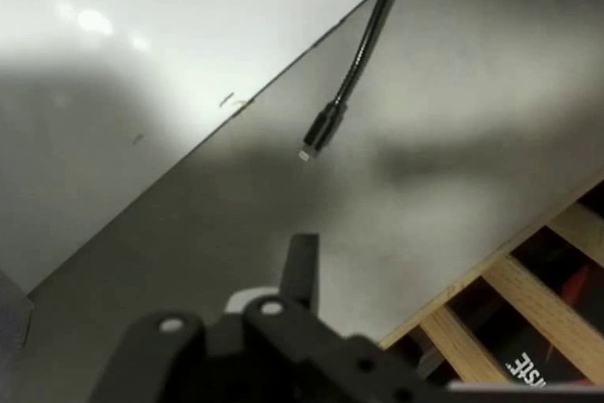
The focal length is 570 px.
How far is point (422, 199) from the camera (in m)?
0.266
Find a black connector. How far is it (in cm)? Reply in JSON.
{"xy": [328, 119], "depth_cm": 23.2}
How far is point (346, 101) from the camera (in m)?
0.233
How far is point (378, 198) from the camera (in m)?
0.257
